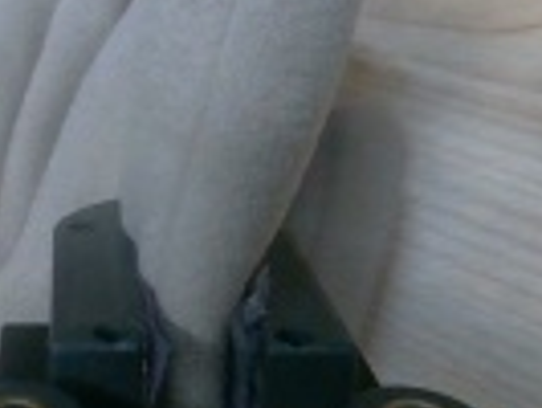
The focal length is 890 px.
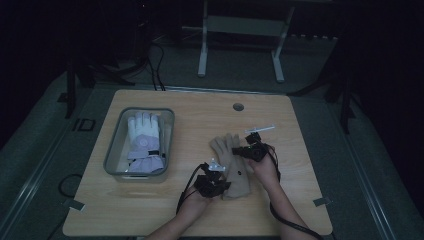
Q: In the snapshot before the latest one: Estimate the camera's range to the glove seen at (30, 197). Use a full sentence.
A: The glove seen at (30, 197) sits 143 mm from the camera.
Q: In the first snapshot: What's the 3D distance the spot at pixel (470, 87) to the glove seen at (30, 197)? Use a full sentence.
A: As the crow flies, the spot at pixel (470, 87) to the glove seen at (30, 197) is 74 mm.
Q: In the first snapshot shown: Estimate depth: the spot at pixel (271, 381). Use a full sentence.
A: The range from the camera to the spot at pixel (271, 381) is 77 mm.
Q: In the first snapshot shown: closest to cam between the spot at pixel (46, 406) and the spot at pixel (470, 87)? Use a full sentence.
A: Comparing the spot at pixel (46, 406) and the spot at pixel (470, 87), the smaller distance from the camera belongs to the spot at pixel (46, 406).
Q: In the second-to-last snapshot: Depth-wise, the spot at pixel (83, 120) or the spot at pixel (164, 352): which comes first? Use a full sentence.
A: Of the spot at pixel (83, 120) and the spot at pixel (164, 352), the shallower in depth is the spot at pixel (164, 352).
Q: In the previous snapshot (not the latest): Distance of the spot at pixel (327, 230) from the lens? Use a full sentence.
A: The depth at the spot at pixel (327, 230) is 144 mm.
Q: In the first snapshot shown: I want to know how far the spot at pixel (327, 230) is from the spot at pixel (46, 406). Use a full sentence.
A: The distance of the spot at pixel (327, 230) from the spot at pixel (46, 406) is about 79 mm.
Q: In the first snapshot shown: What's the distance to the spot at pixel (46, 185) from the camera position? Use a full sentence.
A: Looking through the camera, the spot at pixel (46, 185) is about 141 mm away.
